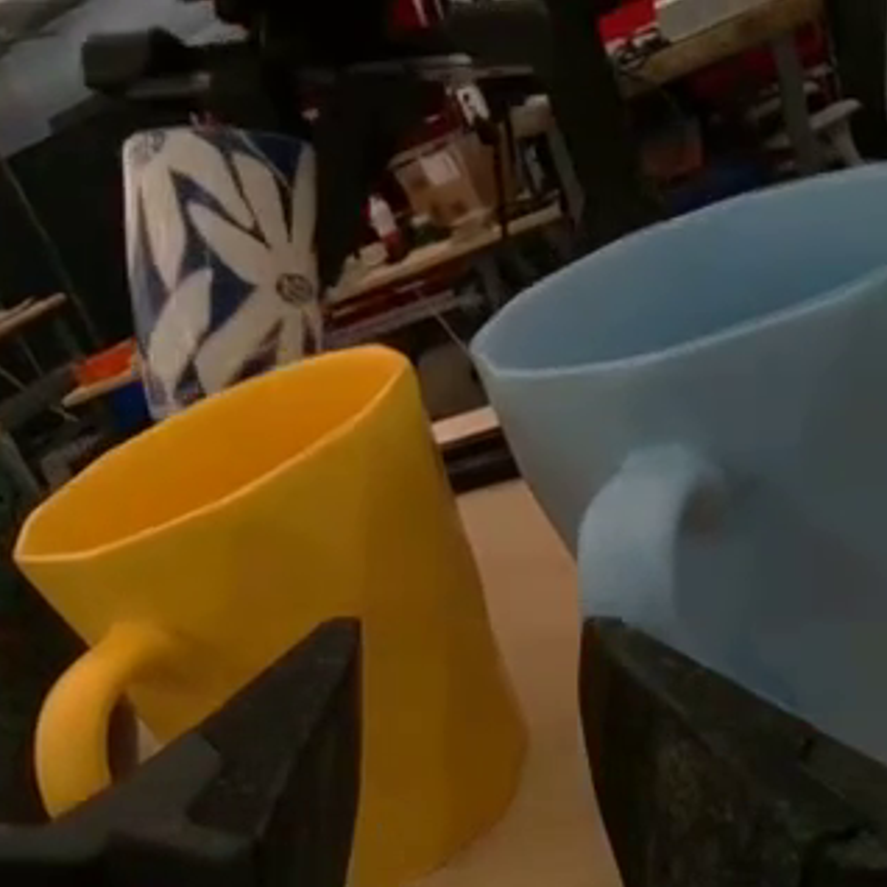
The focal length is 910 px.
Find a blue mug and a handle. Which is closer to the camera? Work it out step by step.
Blue mug: at (221, 182), depth ≈ 30.3 cm
Handle: at (85, 737), depth ≈ 14.9 cm
Depths: 14.9 < 30.3
Closer: handle
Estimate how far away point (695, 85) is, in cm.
283.4
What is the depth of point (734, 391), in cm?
13.0
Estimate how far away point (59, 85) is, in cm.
454.6
